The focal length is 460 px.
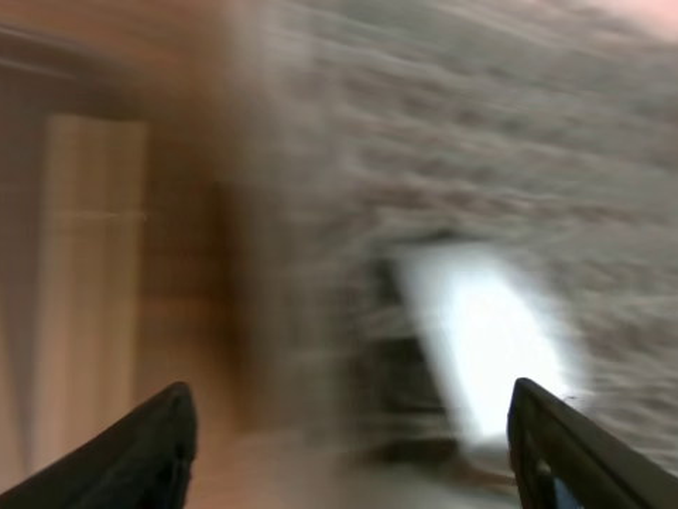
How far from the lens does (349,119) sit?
0.347 metres

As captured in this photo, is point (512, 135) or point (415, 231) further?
point (512, 135)

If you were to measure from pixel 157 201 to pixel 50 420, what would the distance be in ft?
0.416

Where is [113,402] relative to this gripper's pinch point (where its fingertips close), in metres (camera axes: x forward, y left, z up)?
(0.139, 0.116, -0.041)

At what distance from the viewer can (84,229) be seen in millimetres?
251

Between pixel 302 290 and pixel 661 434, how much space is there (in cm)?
32.8

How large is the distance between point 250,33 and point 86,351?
24.9 cm

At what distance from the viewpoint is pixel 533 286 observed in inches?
14.63

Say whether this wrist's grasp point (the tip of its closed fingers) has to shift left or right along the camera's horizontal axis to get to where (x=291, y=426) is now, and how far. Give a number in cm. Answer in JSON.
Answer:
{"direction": "left", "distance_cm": 2.9}

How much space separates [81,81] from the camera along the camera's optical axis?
273mm

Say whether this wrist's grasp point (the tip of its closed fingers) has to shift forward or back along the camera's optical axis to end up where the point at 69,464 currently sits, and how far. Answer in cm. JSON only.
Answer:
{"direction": "back", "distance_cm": 2.9}

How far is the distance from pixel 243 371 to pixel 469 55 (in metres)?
0.318

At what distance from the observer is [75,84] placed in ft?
0.890

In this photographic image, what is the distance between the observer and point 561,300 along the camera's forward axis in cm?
37.9

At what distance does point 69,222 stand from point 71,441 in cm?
11.3

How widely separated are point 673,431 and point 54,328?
466 mm

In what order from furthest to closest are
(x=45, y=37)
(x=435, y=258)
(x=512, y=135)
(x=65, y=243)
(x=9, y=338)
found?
1. (x=512, y=135)
2. (x=435, y=258)
3. (x=45, y=37)
4. (x=65, y=243)
5. (x=9, y=338)

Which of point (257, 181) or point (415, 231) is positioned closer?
point (257, 181)

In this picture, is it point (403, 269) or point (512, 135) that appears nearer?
point (403, 269)

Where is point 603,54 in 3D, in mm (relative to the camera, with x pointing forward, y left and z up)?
(480, -282, 213)

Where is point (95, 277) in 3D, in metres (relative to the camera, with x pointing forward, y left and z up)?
(0.247, 0.131, -0.013)

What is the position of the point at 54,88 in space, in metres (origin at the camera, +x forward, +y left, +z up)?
(0.265, 0.165, 0.096)

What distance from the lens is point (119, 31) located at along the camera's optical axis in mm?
297

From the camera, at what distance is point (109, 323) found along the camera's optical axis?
243 millimetres

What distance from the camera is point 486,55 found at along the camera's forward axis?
1.307ft

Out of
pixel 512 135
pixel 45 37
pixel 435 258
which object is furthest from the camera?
pixel 512 135

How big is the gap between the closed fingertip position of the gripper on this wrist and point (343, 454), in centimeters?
20.3
